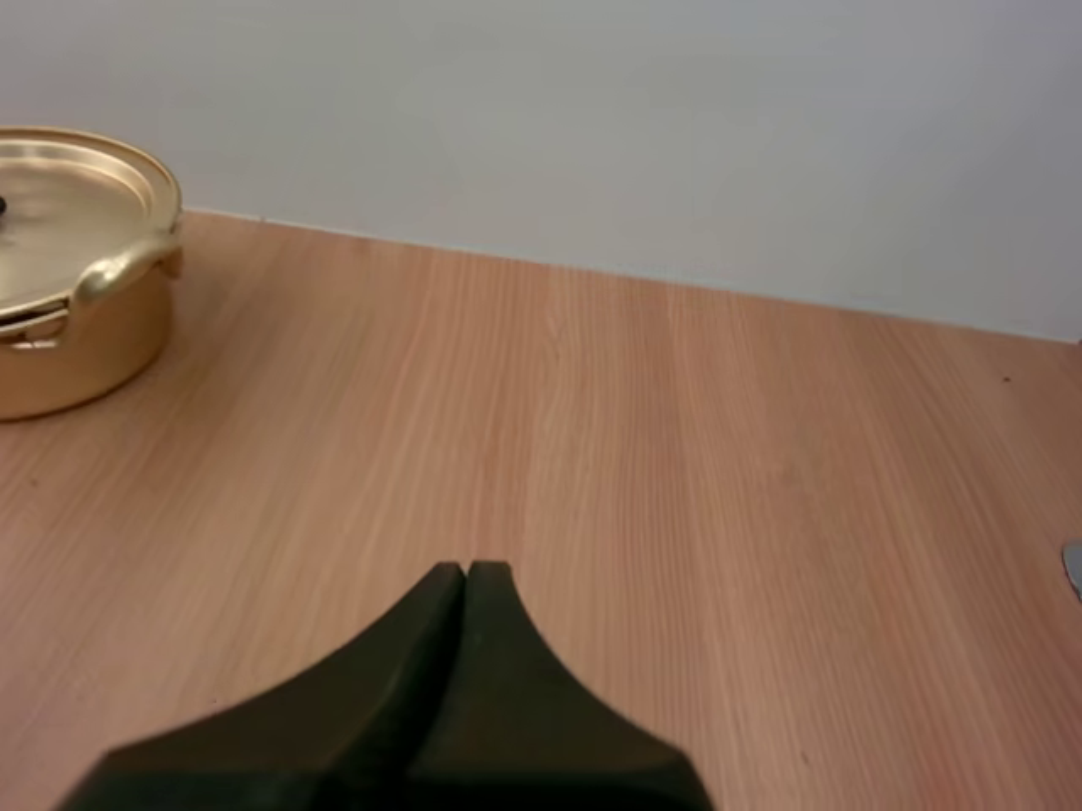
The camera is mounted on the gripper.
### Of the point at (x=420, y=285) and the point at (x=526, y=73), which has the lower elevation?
The point at (x=420, y=285)

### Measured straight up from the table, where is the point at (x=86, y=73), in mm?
Approximately 82 mm

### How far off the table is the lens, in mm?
Approximately 264 mm

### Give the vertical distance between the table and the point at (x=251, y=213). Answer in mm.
Approximately 0 mm

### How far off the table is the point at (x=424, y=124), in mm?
Approximately 84 mm

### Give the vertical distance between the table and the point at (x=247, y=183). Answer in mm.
Approximately 26 mm

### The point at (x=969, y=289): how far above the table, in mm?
Approximately 30 mm

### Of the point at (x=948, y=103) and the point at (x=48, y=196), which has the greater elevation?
The point at (x=948, y=103)

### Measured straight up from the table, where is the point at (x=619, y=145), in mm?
Approximately 90 mm

